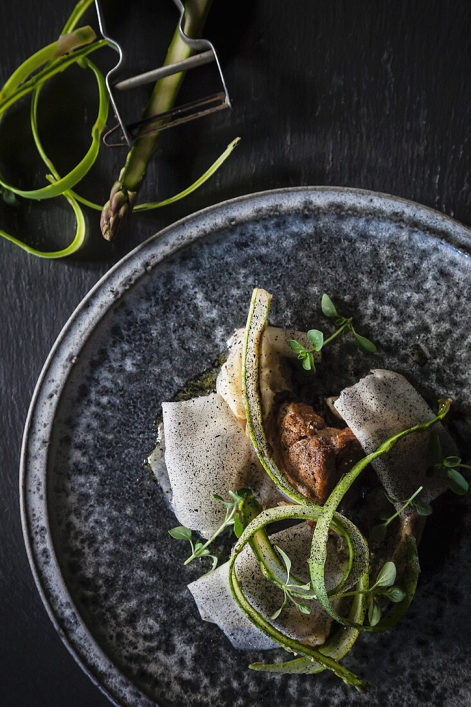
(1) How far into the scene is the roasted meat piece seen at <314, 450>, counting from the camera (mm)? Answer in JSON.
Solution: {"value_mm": 418}
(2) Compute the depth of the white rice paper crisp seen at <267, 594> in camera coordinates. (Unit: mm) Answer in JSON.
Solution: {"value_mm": 428}
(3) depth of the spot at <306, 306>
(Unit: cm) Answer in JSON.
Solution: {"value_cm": 44.5}
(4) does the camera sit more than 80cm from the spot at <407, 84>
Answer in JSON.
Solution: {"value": false}
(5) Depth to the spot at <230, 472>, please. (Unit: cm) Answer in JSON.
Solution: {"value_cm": 43.7}
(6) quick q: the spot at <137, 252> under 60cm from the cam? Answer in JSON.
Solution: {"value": true}
